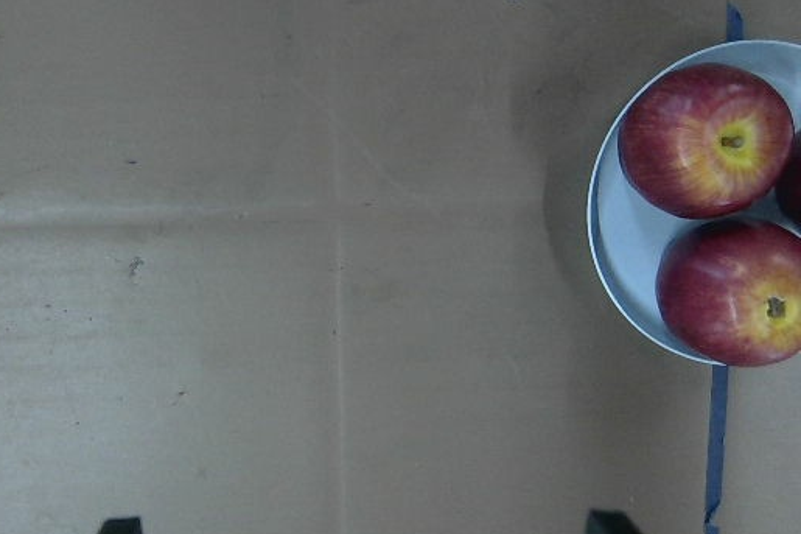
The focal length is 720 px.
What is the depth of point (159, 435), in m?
0.44
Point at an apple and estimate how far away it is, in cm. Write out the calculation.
Position in the image: (705, 137)
Opposite edges: (669, 211), (739, 69)
Apparent size = √((739 − 669)² + (211 − 69)²) = 158 px
True size ≈ 7.6 cm
Distance from the camera = focal length × true size / apparent size = 720 × 7.6 / 158 = 34.6 cm
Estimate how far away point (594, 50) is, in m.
0.41
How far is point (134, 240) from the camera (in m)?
0.43
